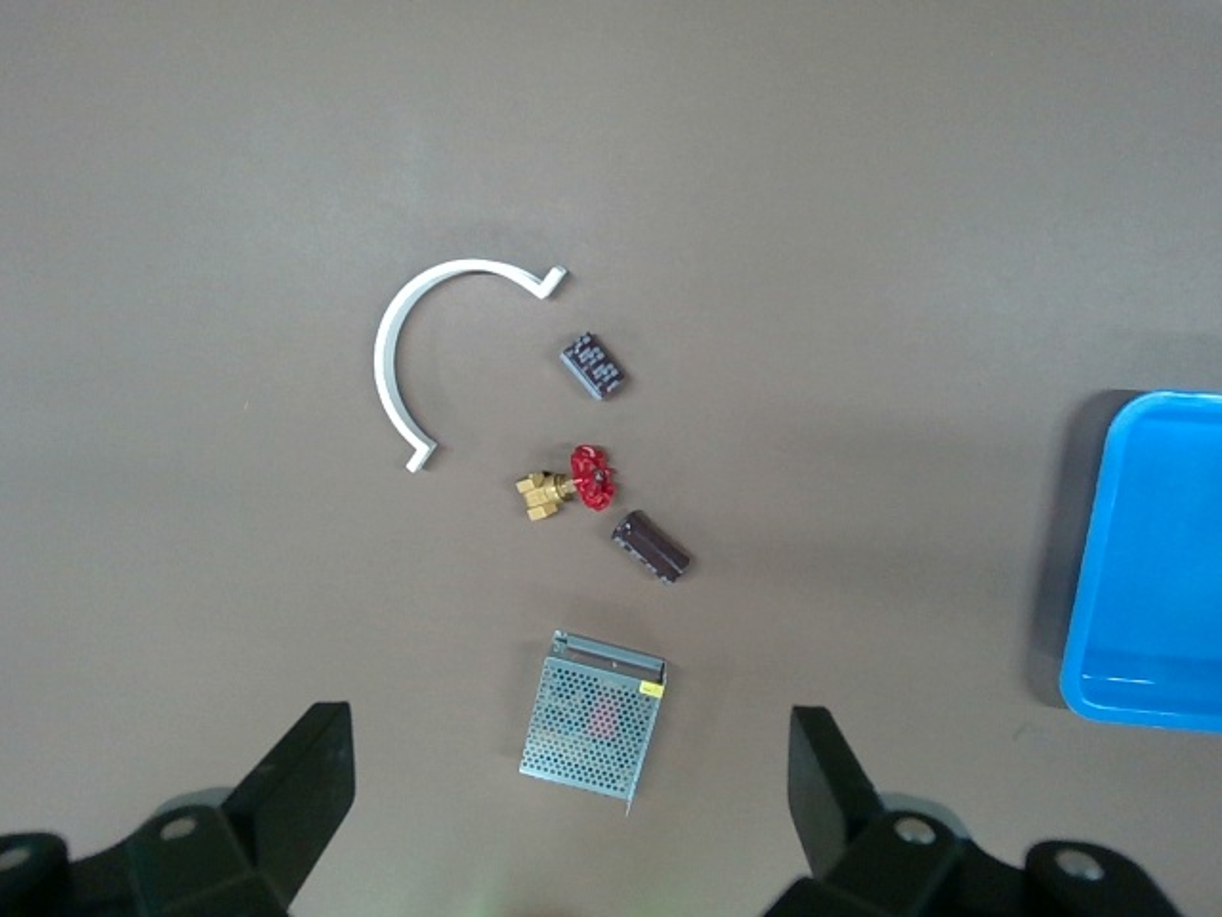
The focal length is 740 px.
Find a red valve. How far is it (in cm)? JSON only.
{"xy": [592, 472], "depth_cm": 56.6}
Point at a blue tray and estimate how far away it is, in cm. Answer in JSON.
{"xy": [1142, 648], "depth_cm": 59.9}
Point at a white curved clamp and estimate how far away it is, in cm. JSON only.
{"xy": [472, 266], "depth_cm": 56.3}
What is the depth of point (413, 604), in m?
0.638
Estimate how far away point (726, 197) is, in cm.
56.1
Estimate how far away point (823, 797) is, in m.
0.125
